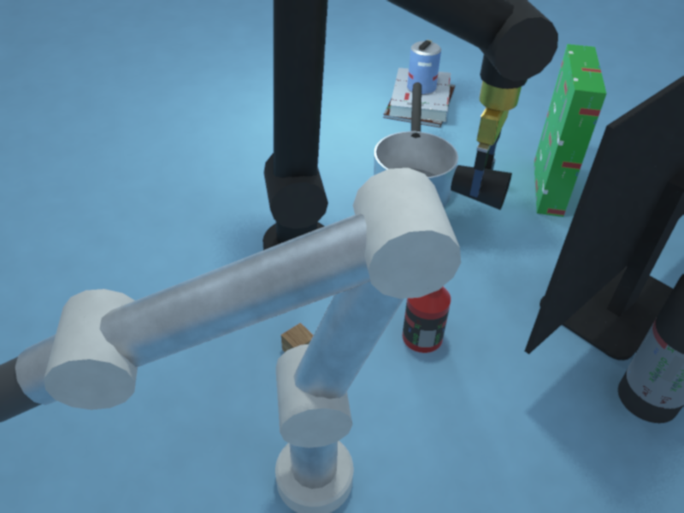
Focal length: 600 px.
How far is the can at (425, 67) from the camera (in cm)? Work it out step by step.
Physical size ≈ 7.1 cm
Edge pixels: (409, 66), (438, 69)
Size in pixels = √((438 − 409)² + (69 − 66)²) = 29 px
Depth = focal length × physical size ÷ size in pixels = 600 × 7.1 ÷ 29 = 146.9 cm
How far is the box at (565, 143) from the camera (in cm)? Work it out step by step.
Physical size ≈ 33.2 cm
Edge pixels: (545, 213), (593, 46)
Size in pixels = √((593 − 545)² + (213 − 46)²) = 174 px
Depth = focal length × physical size ÷ size in pixels = 600 × 33.2 ÷ 174 = 114.5 cm
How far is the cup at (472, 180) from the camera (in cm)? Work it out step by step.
Physical size ≈ 10.0 cm
Edge pixels: (454, 174), (507, 192)
Size in pixels = √((507 − 454)² + (192 − 174)²) = 56 px
Depth = focal length × physical size ÷ size in pixels = 600 × 10.0 ÷ 56 = 107.1 cm
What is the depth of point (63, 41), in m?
1.793
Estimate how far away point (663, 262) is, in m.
1.141
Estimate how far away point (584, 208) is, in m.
0.661
